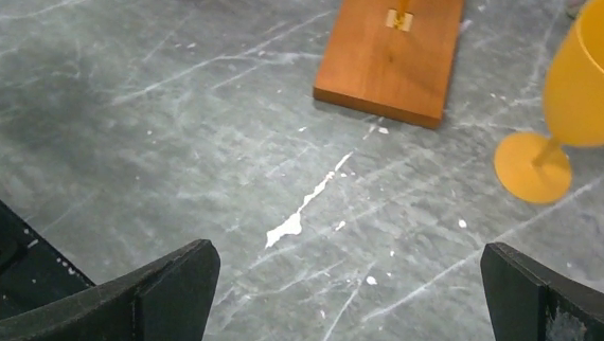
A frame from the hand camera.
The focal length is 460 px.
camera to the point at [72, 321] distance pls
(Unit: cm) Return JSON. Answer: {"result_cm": 8.7}
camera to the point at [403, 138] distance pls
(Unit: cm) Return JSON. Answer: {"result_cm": 42.0}
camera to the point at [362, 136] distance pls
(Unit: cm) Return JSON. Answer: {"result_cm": 42.1}
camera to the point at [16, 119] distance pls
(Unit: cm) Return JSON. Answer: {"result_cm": 43.6}
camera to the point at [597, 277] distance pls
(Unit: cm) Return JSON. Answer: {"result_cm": 35.4}
